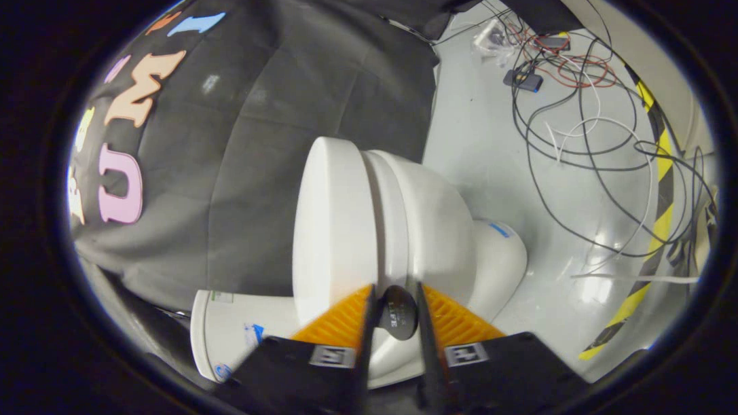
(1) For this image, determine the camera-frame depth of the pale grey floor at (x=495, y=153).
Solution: 49.9 centimeters.
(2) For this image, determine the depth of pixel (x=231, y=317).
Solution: 38.3 centimeters.
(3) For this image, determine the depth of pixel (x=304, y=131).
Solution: 67.3 centimeters.
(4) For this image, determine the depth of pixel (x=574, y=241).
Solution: 28.5 centimeters.
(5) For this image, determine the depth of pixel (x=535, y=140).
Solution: 38.8 centimeters.
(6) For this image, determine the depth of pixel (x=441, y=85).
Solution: 74.1 centimeters.
